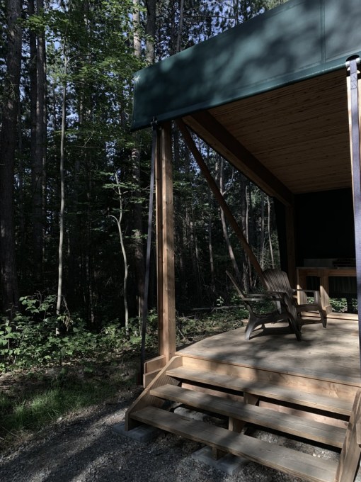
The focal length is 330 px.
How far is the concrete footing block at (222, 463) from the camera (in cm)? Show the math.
Endpoints: (197, 450), (240, 469)
Physical span: about 29.0 cm
Span in pixels = sqrt((240 - 197)^2 + (469 - 450)^2) = 47 px
Depth = focal length * physical span / span in pixels = 330 * 29.0 / 47 = 203.6 cm
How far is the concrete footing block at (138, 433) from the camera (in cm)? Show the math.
Endpoints: (112, 427), (157, 436)
Physical span: about 34.1 cm
Span in pixels = sqrt((157 - 112)^2 + (436 - 427)^2) = 46 px
Depth = focal length * physical span / span in pixels = 330 * 34.1 / 46 = 244.6 cm
